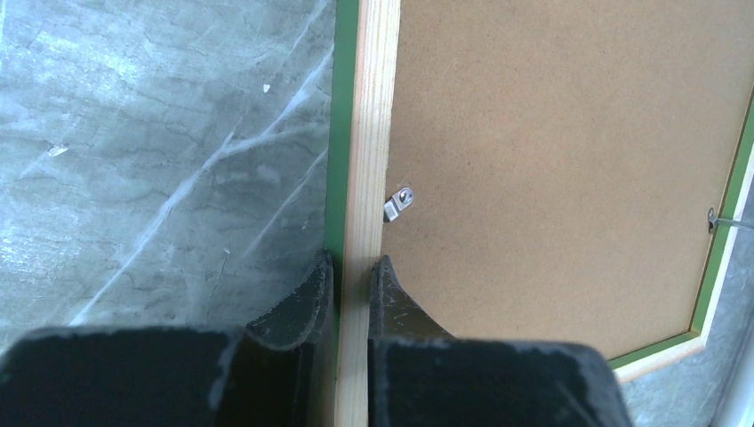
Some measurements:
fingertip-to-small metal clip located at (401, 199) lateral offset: 16 mm right
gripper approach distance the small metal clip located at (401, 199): 21 mm
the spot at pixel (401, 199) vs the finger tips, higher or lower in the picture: higher
